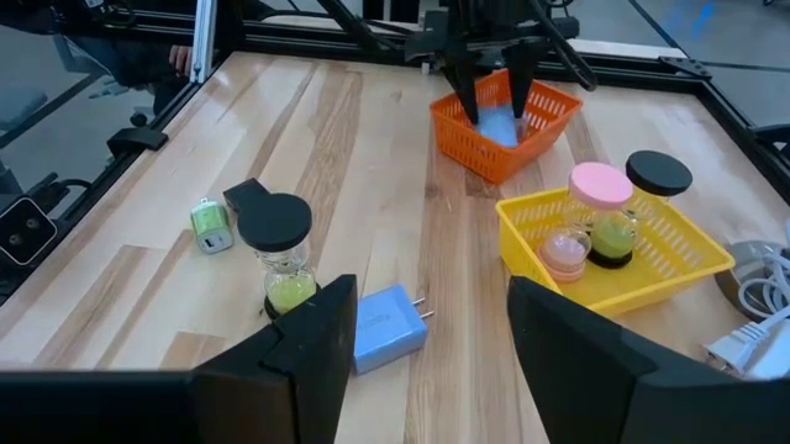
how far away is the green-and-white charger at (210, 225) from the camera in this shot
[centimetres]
33.8 centimetres or so.
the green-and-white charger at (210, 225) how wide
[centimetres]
Close to 2.9 centimetres.
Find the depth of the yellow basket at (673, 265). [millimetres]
I'd say 344 millimetres.
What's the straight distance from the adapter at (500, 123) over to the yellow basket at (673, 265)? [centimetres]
Just about 22.9 centimetres.
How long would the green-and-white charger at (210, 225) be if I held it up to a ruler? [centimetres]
Roughly 5.0 centimetres.
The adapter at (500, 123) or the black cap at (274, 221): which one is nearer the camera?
The black cap sits closer.
